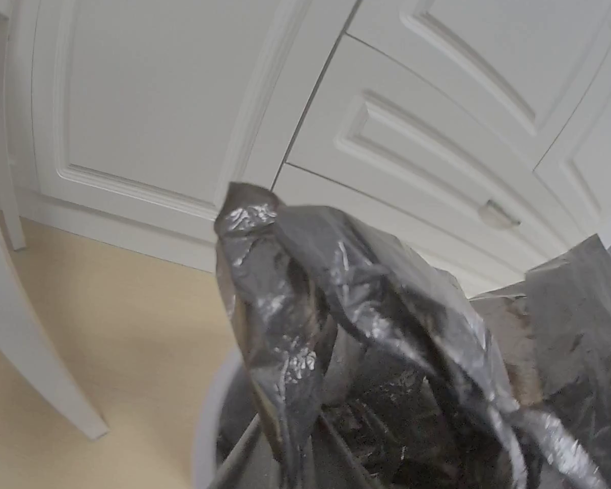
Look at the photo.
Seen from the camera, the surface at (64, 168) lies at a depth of 32.1 centimeters.
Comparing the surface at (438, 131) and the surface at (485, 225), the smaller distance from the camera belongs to the surface at (438, 131).
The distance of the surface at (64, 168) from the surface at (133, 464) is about 44.3 centimeters.
